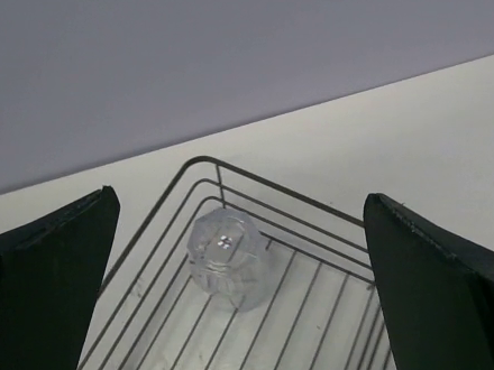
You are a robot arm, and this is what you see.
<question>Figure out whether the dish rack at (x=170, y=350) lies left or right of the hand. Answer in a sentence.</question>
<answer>For alignment with the dish rack at (x=170, y=350), the direction of travel is left.</answer>
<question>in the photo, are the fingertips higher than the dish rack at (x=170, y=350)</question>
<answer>Yes.</answer>
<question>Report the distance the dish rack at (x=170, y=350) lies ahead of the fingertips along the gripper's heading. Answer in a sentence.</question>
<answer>The remaining forward travel before the fingers are even with the dish rack at (x=170, y=350) is 0.044 metres.</answer>
